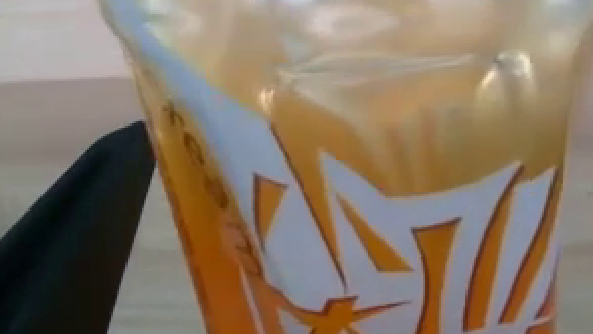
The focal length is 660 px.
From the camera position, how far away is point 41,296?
0.086m

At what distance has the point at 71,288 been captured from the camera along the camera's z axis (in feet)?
0.301

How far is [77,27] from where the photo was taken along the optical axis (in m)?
0.501

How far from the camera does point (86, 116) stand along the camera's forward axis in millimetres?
453

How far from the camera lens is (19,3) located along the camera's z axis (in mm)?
499

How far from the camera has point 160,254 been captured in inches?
11.74
